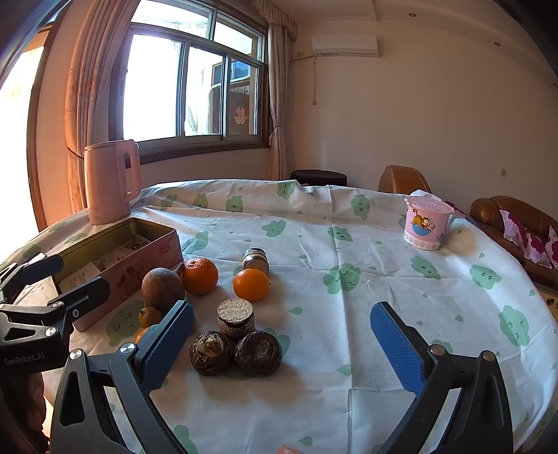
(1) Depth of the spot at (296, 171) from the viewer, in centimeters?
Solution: 226.1 centimeters.
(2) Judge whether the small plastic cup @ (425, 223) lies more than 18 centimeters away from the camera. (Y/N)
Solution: Y.
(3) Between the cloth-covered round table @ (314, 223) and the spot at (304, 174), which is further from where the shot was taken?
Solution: The spot at (304, 174).
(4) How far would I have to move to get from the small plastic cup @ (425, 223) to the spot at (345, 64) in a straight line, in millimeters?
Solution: 2577 millimeters.
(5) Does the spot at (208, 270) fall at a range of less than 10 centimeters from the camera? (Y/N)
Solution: N.
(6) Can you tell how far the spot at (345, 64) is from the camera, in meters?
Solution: 1.812 meters.
